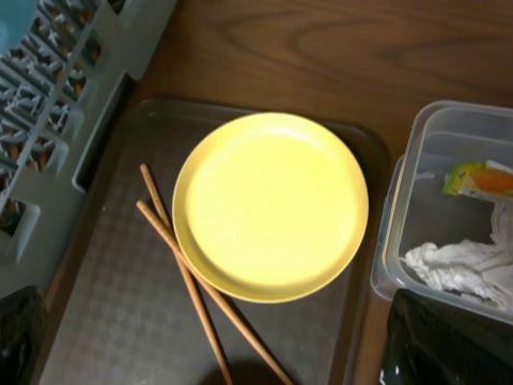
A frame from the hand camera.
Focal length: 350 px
Does reaching the plate near (271, 194) mean moving the hand left or right?
right
distance camera the plate near (271, 194)
35.0 cm
